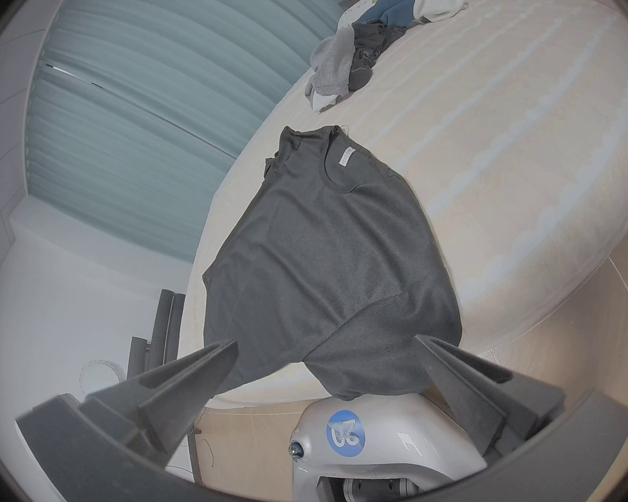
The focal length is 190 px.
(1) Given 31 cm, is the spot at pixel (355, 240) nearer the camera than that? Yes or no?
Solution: Yes
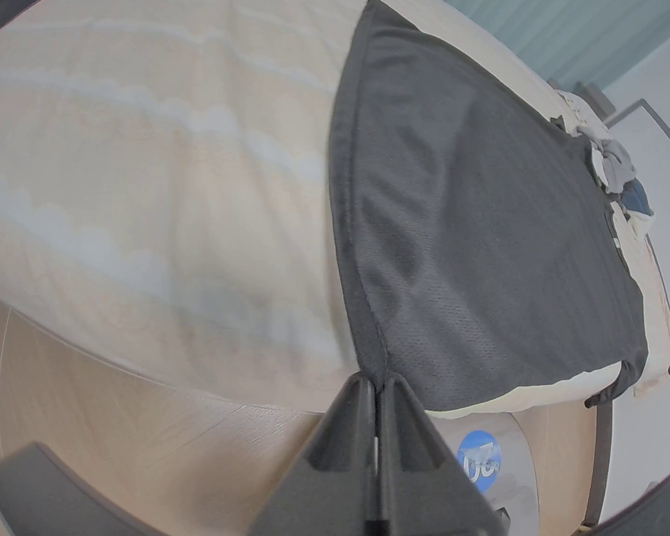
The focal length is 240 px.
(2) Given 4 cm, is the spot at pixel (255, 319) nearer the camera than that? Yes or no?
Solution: No
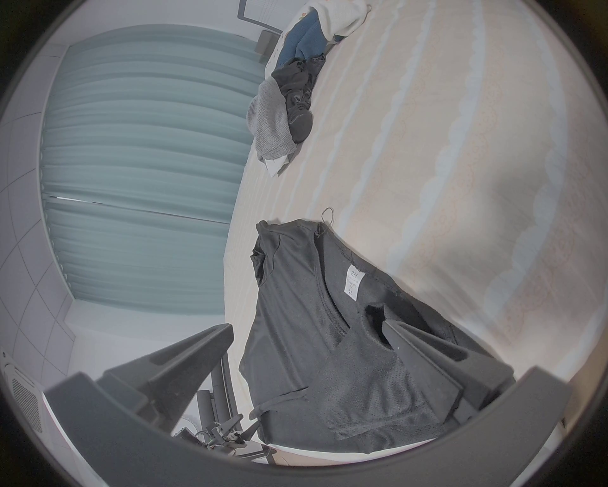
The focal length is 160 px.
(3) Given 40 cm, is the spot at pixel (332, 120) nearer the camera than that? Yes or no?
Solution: Yes
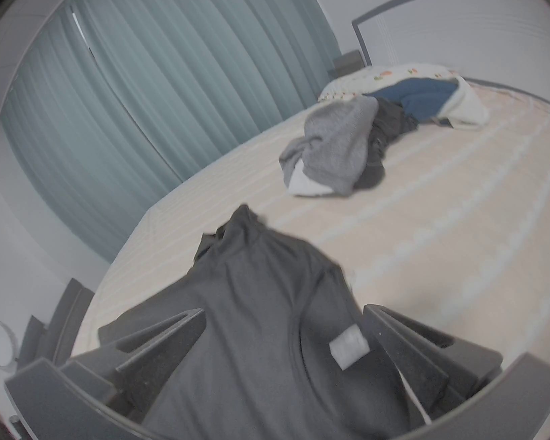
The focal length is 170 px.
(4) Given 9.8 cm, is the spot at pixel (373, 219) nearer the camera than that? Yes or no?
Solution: No
